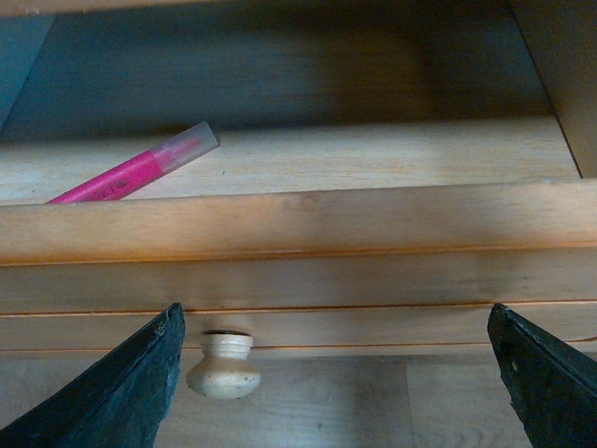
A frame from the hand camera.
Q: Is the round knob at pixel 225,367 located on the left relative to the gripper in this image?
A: Yes.
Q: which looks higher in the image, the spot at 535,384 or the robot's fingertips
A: The robot's fingertips.
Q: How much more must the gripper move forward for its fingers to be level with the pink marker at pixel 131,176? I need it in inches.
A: About 4.2 in.
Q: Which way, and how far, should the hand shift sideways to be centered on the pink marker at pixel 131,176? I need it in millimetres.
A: 96 mm to the left.
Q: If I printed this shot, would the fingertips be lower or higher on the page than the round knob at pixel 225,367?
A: Higher.
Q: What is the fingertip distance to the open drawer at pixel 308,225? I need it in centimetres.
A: About 3.8 cm.
